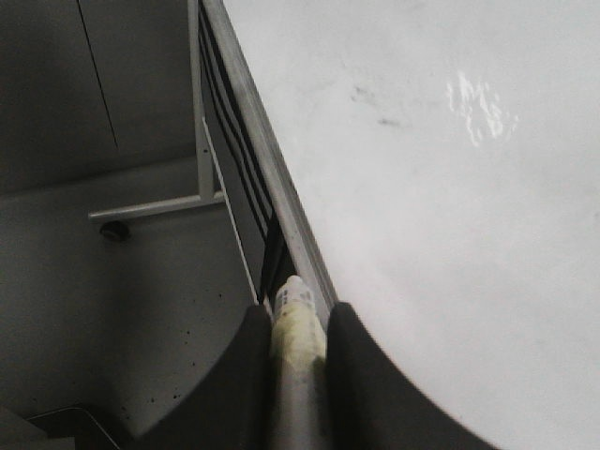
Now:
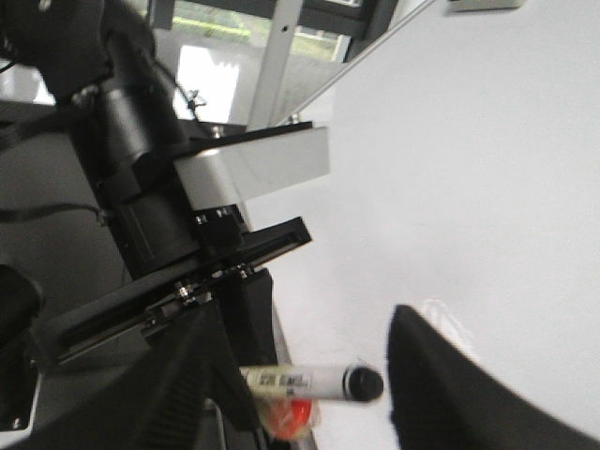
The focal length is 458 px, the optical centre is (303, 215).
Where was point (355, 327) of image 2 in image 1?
[346, 46]
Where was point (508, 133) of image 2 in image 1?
out of view
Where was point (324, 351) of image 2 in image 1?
[303, 89]
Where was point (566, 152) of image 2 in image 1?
out of view
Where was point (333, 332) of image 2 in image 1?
[314, 60]
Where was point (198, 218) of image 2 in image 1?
moved
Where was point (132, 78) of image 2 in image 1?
moved
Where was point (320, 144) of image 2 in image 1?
moved
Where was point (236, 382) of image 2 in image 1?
moved
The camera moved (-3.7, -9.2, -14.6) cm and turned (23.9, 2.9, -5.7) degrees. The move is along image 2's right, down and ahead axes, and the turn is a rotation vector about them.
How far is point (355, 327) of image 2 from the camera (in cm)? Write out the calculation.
Same point in image 1: (346, 46)
Lens distortion: small
Without the rotation = (346, 46) rotated by (-23.9, -2.9, 5.7) degrees = (327, 248)
Shift in y = 248 − 327 = -79 px
Pixels from centre = 248 − 215 = 33 px
Depth = (focal length × move down − pixels from centre × move ahead) ÷ shift = (458 × (-9.2) − 33 × (-14.6)) ÷ (-79) = (-4213.6 − (-481.8)) ÷ (-79) = -3731.8 ÷ (-79) = 47.2 cm
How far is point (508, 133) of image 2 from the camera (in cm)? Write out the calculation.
Same point in image 1: out of view, so can't triangulate
Estimated depth ≈ 49.0 cm
